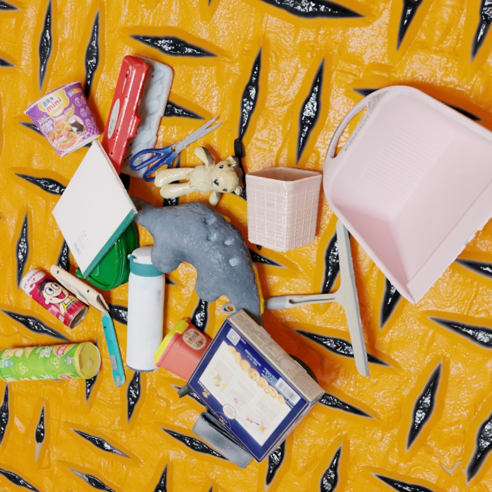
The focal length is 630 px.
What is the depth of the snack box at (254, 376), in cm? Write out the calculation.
Edges: (209, 343), (295, 427)
Actual size: about 19.0 cm
Apparent size = sqrt((295 - 209)^2 + (427 - 343)^2) = 120 px
Depth = focal length * actual size / apparent size = 630 * 19.0 / 120 = 99.8 cm
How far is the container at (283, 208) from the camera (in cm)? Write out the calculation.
Edges: (283, 166), (283, 251)
Actual size: about 13.0 cm
Apparent size = 251 - 166 = 85 px
Depth = focal length * actual size / apparent size = 630 * 13.0 / 85 = 96.4 cm
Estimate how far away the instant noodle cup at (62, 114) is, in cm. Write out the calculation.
Edges: (25, 113), (81, 84)
Actual size: about 11.0 cm
Apparent size = sqrt((81 - 25)^2 + (113 - 84)^2) = 63 px
Depth = focal length * actual size / apparent size = 630 * 11.0 / 63 = 110.0 cm
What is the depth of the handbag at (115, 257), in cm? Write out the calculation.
Edges: (136, 227), (89, 282)
Actual size: about 13.2 cm
Apparent size = sqrt((136 - 89)^2 + (282 - 227)^2) = 72 px
Depth = focal length * actual size / apparent size = 630 * 13.2 / 72 = 115.5 cm
